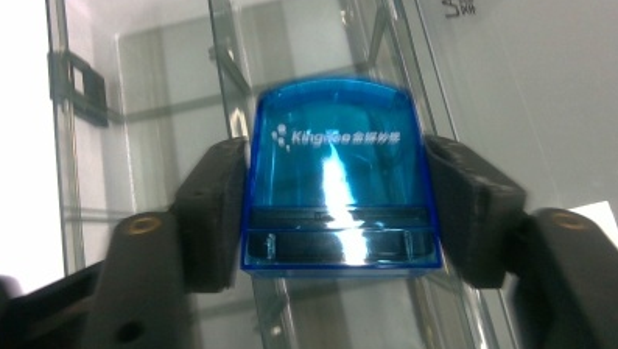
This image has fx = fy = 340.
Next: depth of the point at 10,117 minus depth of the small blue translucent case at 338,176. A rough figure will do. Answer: 8 centimetres.
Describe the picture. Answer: A shiny translucent blue case with white lettering sits between dark gripper fingers, above clear-walled compartments.
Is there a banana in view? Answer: No, there isn't.
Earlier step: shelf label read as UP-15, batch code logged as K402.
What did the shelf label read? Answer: The shelf label read UP-15.
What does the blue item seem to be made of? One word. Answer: Plastic
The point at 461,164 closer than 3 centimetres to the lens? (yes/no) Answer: No.
